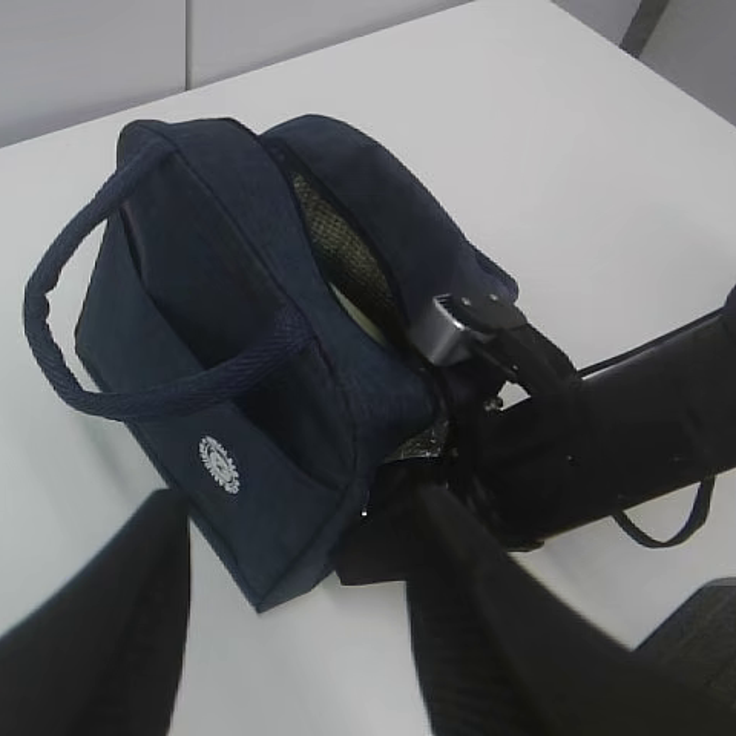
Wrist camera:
To bring the tool in line with the round white logo at (216,460), nudge it left.
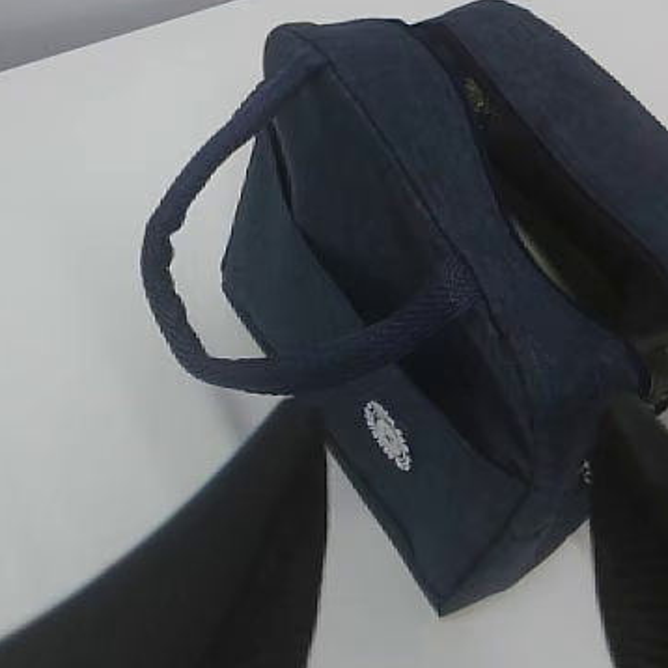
To bring the tool in line with the handle strap at (379,344), nudge it left.
